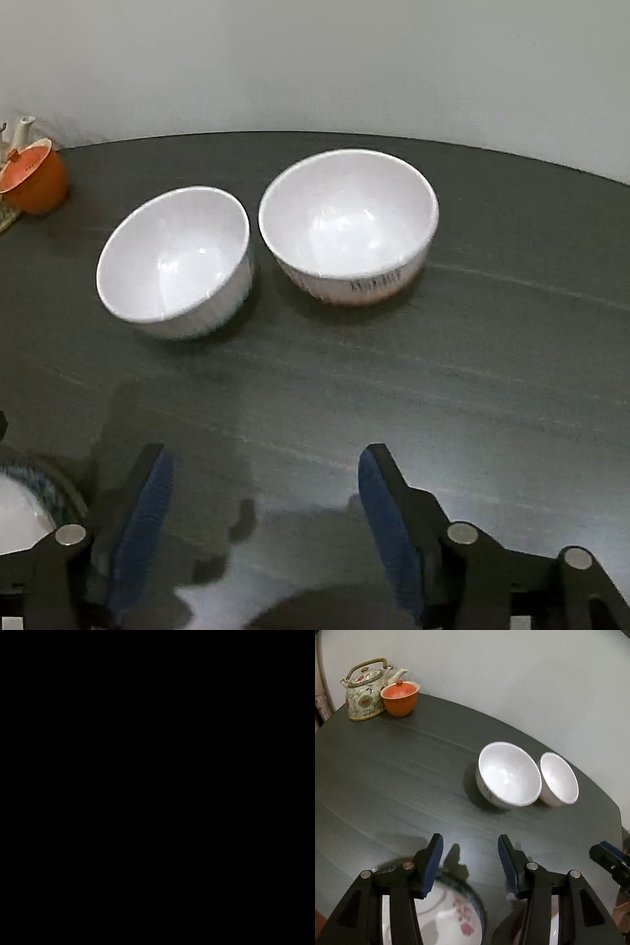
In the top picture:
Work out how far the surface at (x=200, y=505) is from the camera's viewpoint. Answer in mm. 245 millimetres
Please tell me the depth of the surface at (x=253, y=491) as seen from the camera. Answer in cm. 24.7 centimetres
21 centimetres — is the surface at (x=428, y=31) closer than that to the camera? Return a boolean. false
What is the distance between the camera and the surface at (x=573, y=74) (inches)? 10.6 inches
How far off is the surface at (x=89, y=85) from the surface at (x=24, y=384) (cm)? 36.1 centimetres
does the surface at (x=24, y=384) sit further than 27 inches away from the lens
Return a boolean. false
